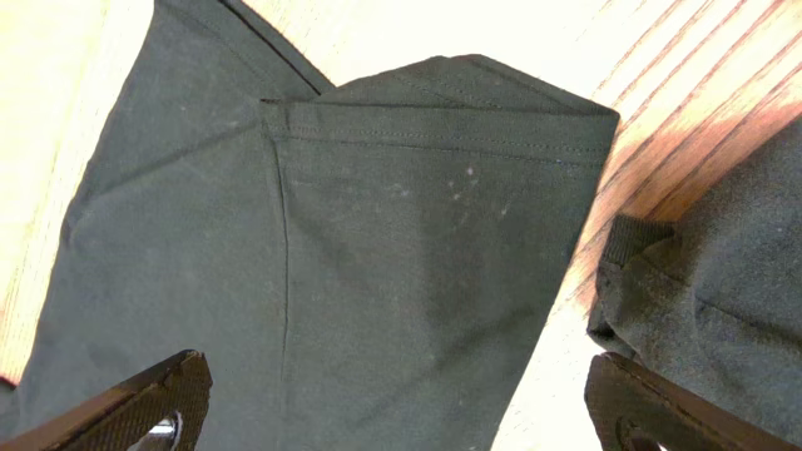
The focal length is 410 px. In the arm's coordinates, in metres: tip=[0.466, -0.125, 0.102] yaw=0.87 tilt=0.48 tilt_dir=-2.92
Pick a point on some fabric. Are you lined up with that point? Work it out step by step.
Fabric: pixel (321, 232)
Spot straight below the gripper: (485, 266)
Offset right in the image ≈ -0.091 m
Offset up in the image ≈ 0.011 m
Image right, in the arm's axes = (cos(yaw), sin(yaw)) = (cos(0.87), sin(0.87)) = (0.645, 0.764)
Image up, in the arm's axes = (-sin(yaw), cos(yaw)) = (-0.764, 0.645)
Move = offset right × image right + offset up × image up = -0.091 × (0.645, 0.764) + 0.011 × (-0.764, 0.645) = (-0.067, -0.062) m
New position = tip + move = (0.466, -0.125) + (-0.067, -0.062) = (0.399, -0.187) m
Length of the move = √((-0.067)² + (-0.062)²) = 0.091 m
Lined up (within 0.02 m)? 0.091 ≥ 0.02, so no
